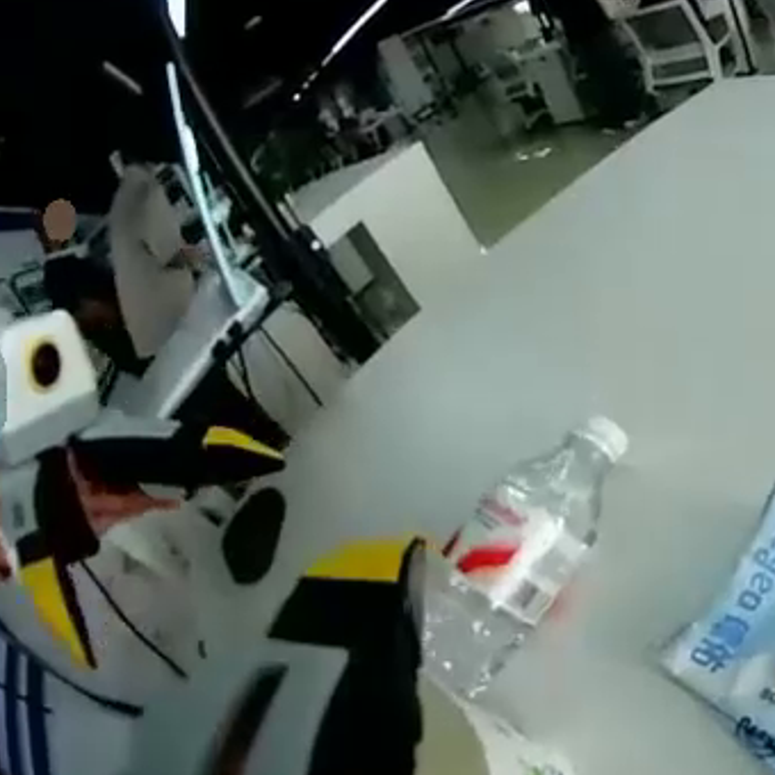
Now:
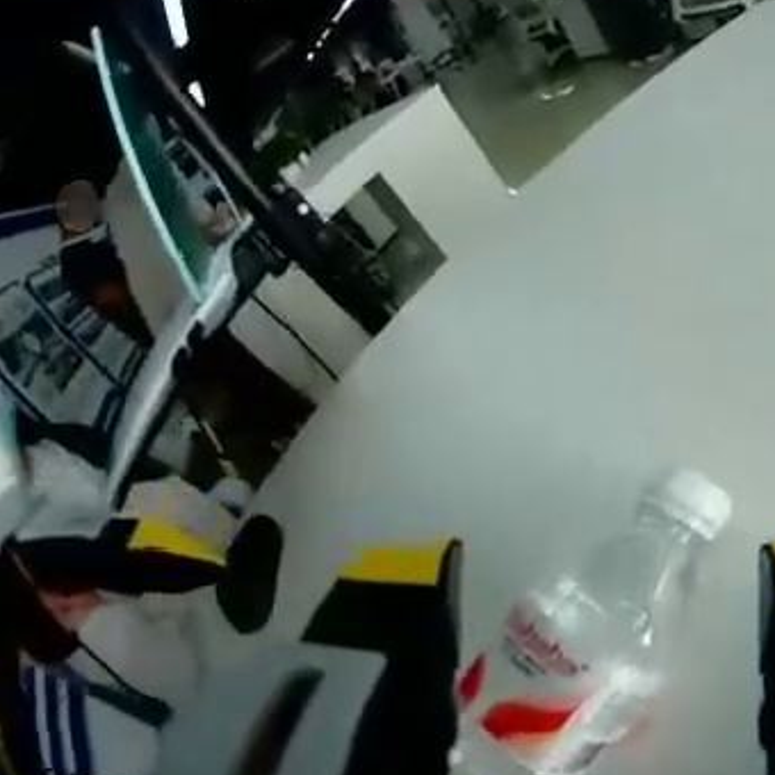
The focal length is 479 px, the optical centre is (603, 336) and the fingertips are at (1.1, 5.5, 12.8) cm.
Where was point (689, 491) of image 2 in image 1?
[599, 425]
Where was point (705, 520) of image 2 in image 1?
[610, 446]
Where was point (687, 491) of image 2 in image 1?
[597, 424]
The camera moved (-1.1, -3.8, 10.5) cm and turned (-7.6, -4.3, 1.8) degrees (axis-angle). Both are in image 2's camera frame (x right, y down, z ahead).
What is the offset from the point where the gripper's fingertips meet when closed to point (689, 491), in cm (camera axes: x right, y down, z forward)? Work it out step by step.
Match in image 1: (599, 425)
Lens distortion: small
Without the rotation = (599, 425) rotated by (7.6, 4.3, -1.8) degrees = (637, 360)
Shift in y = 360 - 491 = -131 px
Pixels from centre = 360 - 336 = 24 px
Depth = (focal length * move down - pixels from centre * move ahead) / shift = (479 * (-3.8) - 24 * 10.5) / (-131) = (-1820.2 - 252) / (-131) = -2072.2 / (-131) = 15.8 cm
Right of the camera: about 3.0 cm
Down from the camera: about 5.4 cm
Offset = (right, down, depth) - fingertips = (3.0, 5.4, 15.8) - (1.1, 5.5, 12.8) = (1.9, -0.1, 3.0) cm
Would closing now pinch that exact spot? no
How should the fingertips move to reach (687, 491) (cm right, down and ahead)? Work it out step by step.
Match in image 1: (597, 424)
Lens distortion: small
Without the rotation = (597, 424) rotated by (7.6, 4.3, -1.8) degrees = (635, 359)
Shift in y = 359 - 491 = -132 px
Pixels from centre = 359 - 336 = 23 px
Depth = (focal length * move down - pixels from centre * move ahead) / shift = (479 * (-3.8) - 23 * 10.5) / (-132) = (-1820.2 - 241.5) / (-132) = -2061.7 / (-132) = 15.6 cm
Right of the camera: about 2.9 cm
Down from the camera: about 5.3 cm
Offset = (right, down, depth) - fingertips = (2.9, 5.3, 15.6) - (1.1, 5.5, 12.8) = (1.8, -0.2, 2.8) cm
Would closing now pinch that exact spot? no
